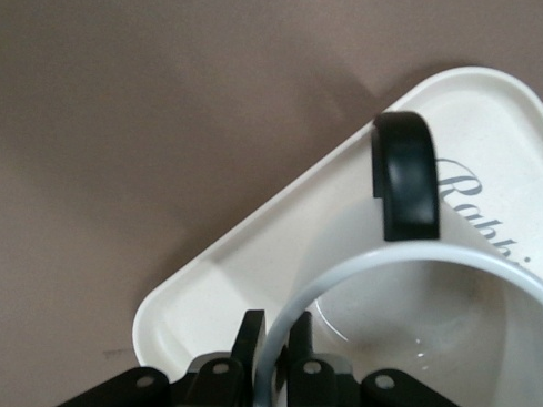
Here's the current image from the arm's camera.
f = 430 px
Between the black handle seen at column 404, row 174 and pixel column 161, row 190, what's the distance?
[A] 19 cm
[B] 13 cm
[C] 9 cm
B
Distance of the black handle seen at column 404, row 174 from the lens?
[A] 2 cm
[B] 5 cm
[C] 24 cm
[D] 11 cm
D
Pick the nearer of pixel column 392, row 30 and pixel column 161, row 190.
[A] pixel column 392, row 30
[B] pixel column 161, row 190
A
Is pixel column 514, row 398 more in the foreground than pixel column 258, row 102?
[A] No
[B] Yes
B
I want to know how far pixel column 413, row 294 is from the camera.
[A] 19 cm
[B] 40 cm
A
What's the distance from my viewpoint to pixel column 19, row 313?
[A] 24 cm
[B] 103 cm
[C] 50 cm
A
